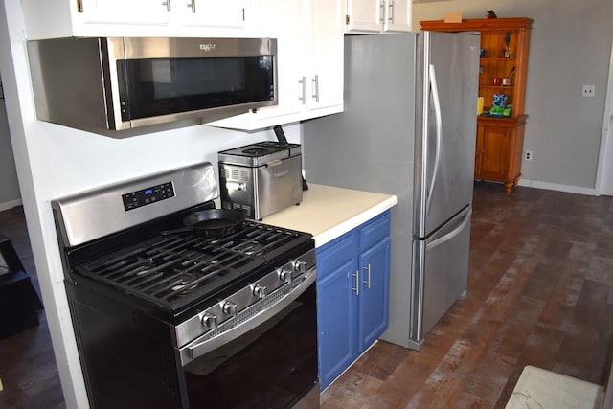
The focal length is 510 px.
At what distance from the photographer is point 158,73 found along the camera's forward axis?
5.24ft

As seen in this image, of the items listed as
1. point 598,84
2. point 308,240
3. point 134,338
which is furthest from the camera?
point 598,84

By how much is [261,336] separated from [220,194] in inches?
31.9

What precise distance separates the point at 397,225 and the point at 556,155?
393 cm

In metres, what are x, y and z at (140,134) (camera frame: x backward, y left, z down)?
(-2.12, 0.69, -0.29)

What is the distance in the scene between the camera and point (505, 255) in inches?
164

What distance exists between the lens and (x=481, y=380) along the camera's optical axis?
262cm

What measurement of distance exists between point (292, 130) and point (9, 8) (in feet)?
5.20

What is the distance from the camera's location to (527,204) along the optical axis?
545 cm

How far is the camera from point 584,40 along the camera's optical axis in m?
5.44

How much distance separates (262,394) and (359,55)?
1.70 metres

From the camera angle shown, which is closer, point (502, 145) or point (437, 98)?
point (437, 98)

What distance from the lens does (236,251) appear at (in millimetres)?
1994

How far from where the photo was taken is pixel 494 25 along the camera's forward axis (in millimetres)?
5625

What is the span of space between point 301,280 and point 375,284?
0.78 metres

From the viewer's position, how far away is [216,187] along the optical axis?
2.43m

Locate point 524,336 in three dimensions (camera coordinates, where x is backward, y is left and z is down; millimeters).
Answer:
(-3014, -1275, 774)

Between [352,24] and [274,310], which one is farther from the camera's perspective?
[352,24]

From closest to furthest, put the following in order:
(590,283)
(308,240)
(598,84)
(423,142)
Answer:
1. (308,240)
2. (423,142)
3. (590,283)
4. (598,84)

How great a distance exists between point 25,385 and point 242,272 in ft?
5.56

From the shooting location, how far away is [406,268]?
2.81 meters

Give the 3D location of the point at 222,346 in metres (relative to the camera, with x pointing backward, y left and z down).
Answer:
(-1.72, 0.28, 0.47)

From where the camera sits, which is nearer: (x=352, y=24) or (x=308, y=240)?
(x=308, y=240)
